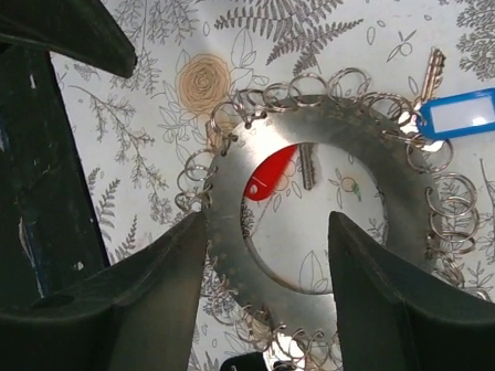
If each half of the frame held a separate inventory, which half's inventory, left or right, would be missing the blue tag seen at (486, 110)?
Left
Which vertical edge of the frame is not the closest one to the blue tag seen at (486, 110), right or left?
Left
